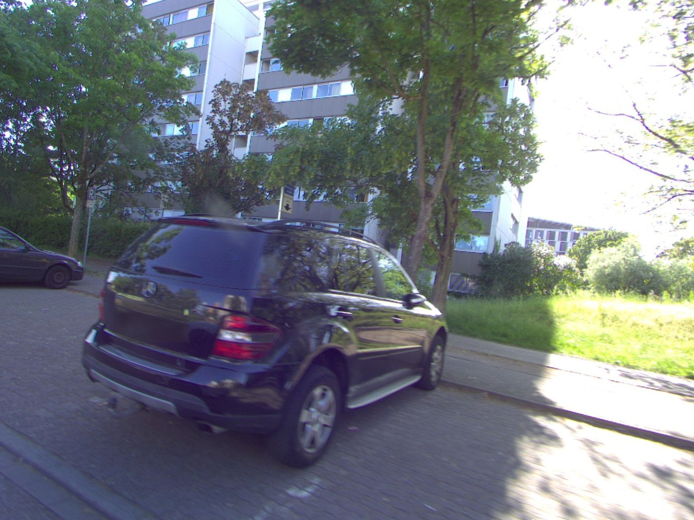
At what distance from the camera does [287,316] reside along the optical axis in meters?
2.83

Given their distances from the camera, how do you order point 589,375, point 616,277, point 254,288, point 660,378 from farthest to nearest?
point 616,277 → point 660,378 → point 589,375 → point 254,288

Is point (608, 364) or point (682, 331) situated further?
point (682, 331)

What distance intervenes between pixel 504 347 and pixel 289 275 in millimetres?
8678

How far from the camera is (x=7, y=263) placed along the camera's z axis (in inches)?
354

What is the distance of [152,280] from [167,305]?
23 centimetres

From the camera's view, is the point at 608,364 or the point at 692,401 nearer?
the point at 692,401

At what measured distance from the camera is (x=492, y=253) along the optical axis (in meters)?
31.3

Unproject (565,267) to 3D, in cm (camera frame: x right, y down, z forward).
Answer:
(1504, 52, 3057)

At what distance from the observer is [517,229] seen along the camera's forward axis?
43.4 m

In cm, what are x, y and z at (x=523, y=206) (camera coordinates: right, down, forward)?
(1767, -511, 4442)

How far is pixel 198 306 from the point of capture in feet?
8.61

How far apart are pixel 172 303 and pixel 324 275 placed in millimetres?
1117

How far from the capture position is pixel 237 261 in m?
2.76

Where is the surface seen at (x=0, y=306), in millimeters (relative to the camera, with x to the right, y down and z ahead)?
(-6189, 790, 7258)

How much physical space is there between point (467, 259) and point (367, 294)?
29706 mm

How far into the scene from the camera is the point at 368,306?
3634 mm

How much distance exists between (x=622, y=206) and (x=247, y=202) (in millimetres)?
14544

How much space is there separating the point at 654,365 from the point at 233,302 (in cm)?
1067

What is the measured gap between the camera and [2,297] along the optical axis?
26.8ft

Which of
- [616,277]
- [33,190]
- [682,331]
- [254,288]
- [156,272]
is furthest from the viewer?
[616,277]

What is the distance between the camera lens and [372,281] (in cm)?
414

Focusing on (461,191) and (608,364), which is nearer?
(608,364)
